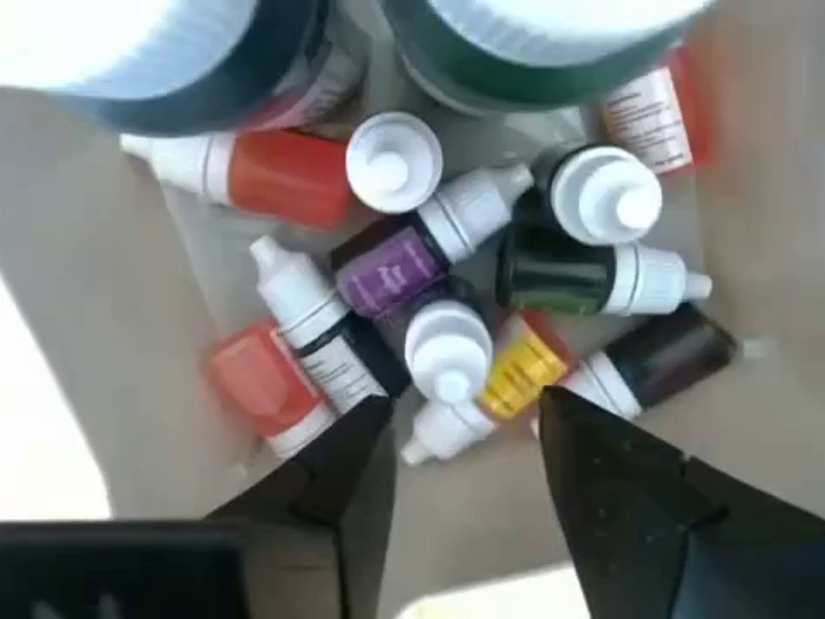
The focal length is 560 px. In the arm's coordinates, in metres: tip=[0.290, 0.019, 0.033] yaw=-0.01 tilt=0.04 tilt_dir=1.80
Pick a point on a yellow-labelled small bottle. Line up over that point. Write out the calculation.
Yellow-labelled small bottle: at (516, 373)
Spot straight below the gripper: (471, 406)
Error right in the picture ≈ 0.011 m
Error up in the picture ≈ -0.001 m
Picture right, in the arm's axes = (cos(yaw), sin(yaw)) = (cos(-0.01), sin(-0.01)) = (1.000, -0.010)
Picture up, in the arm's axes = (-sin(yaw), cos(yaw)) = (0.010, 1.000)
Move = error right × picture right + error up × picture up = 0.011 × (1.000, -0.010) + (-0.001) × (0.010, 1.000) = (0.011, -0.001) m
New position = tip + move = (0.290, 0.019) + (0.011, -0.001) = (0.301, 0.018) m
Length of the move = √(0.011² + (-0.001)²) = 0.011 m
Lined up before moving (within 0.02 m)? 0.011 < 0.02, so yes
